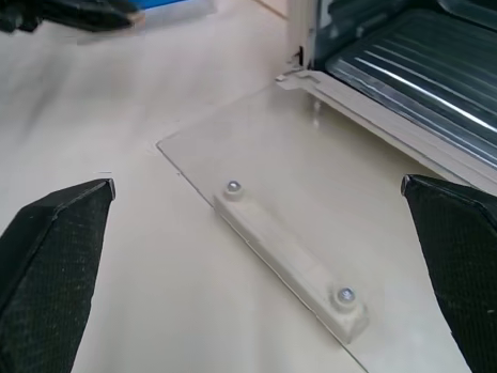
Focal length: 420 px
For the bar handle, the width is 0.9 inches.
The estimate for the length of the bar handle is 4.7 inches.
